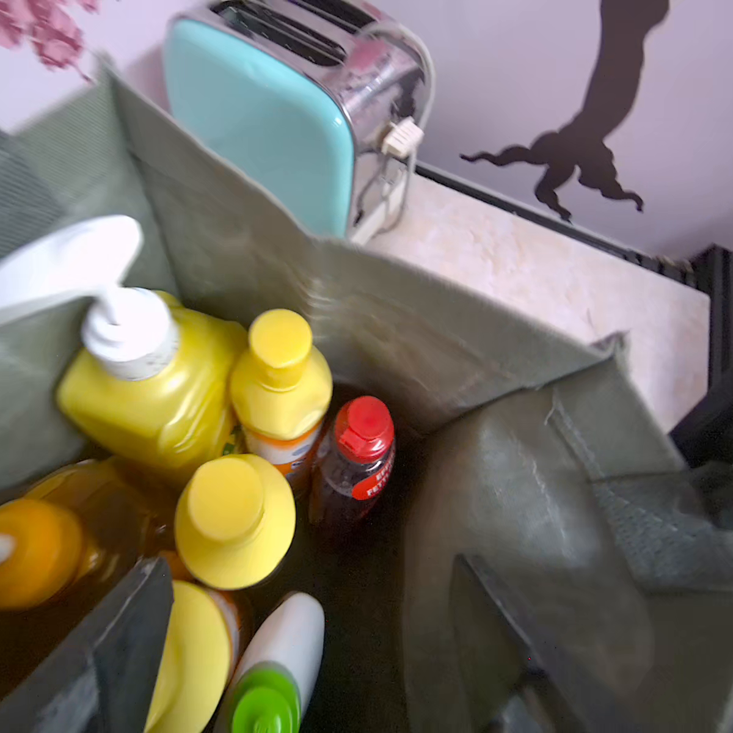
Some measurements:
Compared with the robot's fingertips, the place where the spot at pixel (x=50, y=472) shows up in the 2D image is higher.
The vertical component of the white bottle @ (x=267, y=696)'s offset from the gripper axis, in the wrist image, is 9cm down.
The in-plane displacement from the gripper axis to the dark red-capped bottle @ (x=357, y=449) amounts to 3cm right and 4cm down.
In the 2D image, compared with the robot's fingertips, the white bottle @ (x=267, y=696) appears lower.
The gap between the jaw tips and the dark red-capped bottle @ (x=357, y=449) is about 11cm.
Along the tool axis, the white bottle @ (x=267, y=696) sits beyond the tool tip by 2cm.
